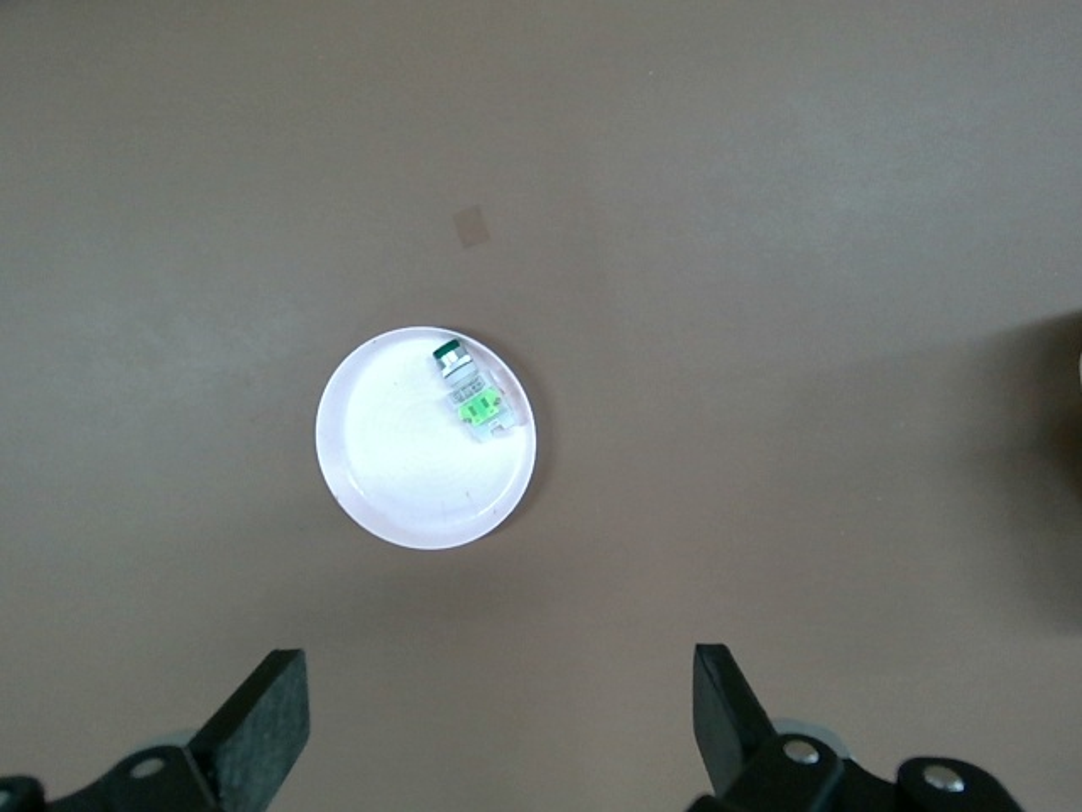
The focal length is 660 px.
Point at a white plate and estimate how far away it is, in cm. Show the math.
Pixel: (408, 469)
Opposite edges: (426, 327), (426, 548)
Size in pixels = 548 − 327 = 221 px
True size ≈ 18.7 cm
Depth = focal length × true size ÷ size in pixels = 660 × 18.7 ÷ 221 = 55.8 cm
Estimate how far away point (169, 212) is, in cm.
55.3
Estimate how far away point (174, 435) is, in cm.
57.9
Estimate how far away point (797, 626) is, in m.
0.547
